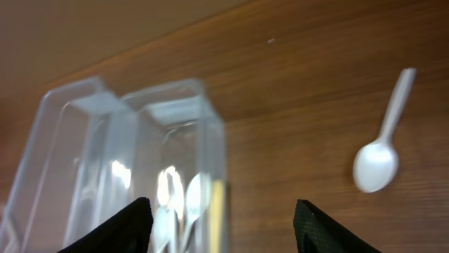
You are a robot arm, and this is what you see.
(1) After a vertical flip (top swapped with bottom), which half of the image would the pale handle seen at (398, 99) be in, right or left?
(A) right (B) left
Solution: A
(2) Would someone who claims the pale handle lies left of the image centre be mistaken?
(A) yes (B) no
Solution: A
